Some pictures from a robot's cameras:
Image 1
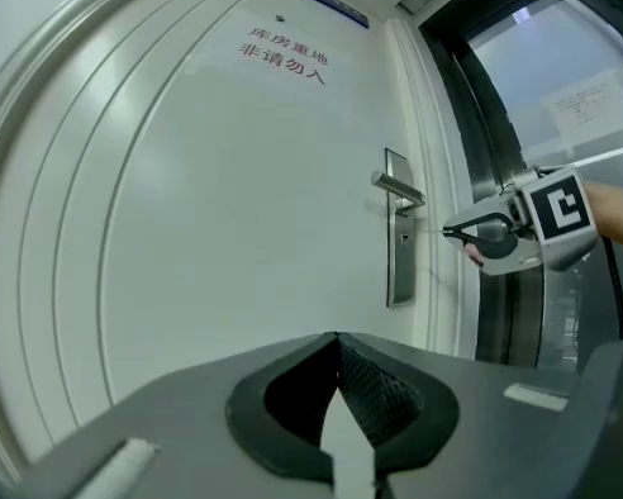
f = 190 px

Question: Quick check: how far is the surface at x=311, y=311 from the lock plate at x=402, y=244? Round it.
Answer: about 8 inches

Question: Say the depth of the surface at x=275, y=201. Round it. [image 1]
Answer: about 10 inches

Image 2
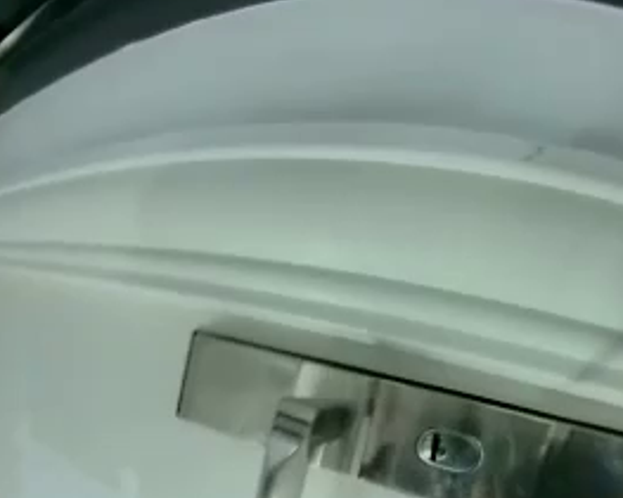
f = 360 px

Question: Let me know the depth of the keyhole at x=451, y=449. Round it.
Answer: about 6 inches

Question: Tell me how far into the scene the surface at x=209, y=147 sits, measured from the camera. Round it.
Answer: about 10 inches

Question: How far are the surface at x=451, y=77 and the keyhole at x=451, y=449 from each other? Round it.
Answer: about 8 inches

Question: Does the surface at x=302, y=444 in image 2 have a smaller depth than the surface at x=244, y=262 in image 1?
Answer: yes

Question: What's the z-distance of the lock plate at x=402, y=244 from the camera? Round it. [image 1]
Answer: about 13 inches

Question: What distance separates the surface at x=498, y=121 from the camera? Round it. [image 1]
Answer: about 17 inches

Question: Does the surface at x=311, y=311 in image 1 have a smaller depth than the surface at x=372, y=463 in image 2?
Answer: no

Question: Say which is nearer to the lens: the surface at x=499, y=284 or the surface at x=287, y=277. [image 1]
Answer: the surface at x=287, y=277

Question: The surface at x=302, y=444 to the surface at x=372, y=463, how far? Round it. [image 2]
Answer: about 2 inches

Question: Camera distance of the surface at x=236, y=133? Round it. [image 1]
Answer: about 9 inches

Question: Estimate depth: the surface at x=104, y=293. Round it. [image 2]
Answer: about 13 inches

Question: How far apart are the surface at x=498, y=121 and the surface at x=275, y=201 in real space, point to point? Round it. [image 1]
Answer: about 35 inches

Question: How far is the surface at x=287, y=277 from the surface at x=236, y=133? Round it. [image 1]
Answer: about 8 inches

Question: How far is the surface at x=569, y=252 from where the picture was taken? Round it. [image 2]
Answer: about 5 inches

